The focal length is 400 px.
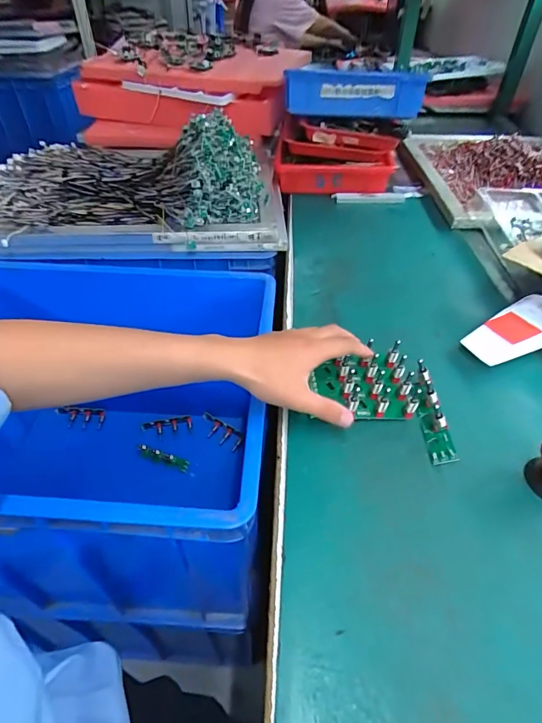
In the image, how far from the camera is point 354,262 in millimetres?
648

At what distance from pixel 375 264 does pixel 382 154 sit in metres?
0.344

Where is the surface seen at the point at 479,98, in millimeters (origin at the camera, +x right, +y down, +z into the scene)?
(711, -898, 1355)

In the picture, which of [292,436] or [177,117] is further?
[177,117]

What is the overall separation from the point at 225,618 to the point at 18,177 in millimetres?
859

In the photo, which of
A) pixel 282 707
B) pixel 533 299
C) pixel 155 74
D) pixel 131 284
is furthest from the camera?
pixel 155 74

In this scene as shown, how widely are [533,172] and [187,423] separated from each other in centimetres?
87.6

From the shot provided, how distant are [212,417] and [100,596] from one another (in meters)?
0.384

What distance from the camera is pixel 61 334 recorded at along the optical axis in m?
0.350

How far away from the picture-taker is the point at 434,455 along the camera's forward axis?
387mm

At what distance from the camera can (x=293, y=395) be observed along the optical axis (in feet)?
1.244

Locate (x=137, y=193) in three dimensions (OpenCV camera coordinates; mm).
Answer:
(-249, -313, 739)

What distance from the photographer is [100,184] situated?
0.759 meters

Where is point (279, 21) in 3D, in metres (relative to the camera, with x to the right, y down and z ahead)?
(0.045, -1.854, 2.164)

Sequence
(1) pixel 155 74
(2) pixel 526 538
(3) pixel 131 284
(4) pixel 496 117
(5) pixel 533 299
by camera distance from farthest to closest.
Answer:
(4) pixel 496 117
(1) pixel 155 74
(3) pixel 131 284
(5) pixel 533 299
(2) pixel 526 538

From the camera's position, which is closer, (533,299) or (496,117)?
(533,299)

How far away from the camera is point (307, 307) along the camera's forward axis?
57.8 centimetres

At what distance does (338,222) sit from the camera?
2.529ft

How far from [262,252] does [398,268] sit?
0.232m

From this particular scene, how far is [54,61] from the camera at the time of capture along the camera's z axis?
1799 millimetres

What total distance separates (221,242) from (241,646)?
0.900 m

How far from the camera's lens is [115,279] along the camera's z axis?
656mm
